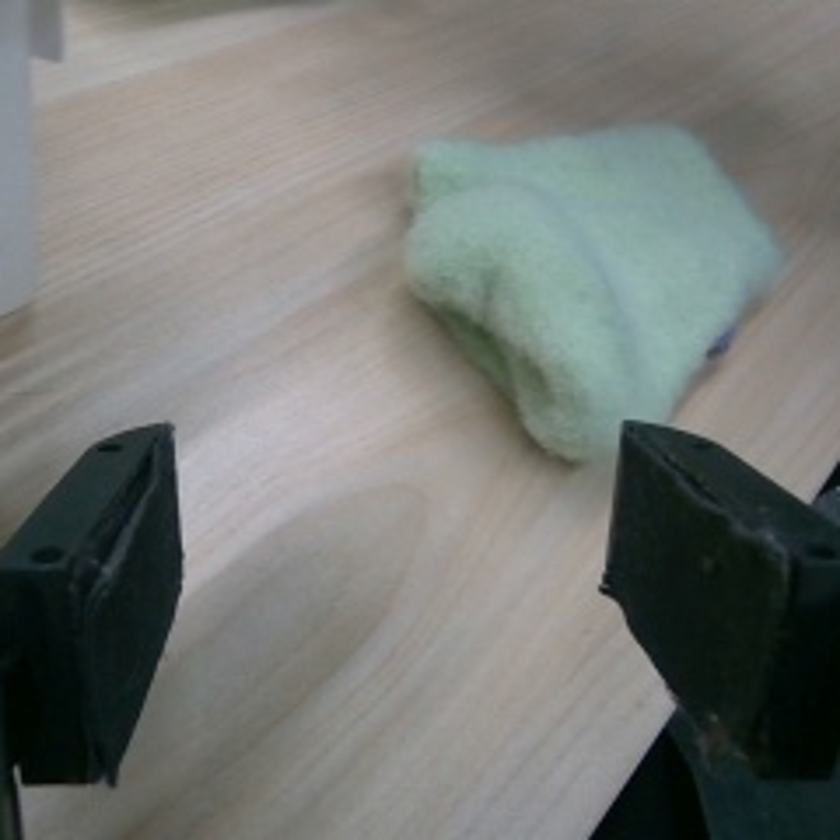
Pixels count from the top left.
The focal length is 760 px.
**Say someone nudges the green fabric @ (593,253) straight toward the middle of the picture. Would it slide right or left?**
Left

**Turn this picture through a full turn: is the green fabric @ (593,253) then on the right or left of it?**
Right

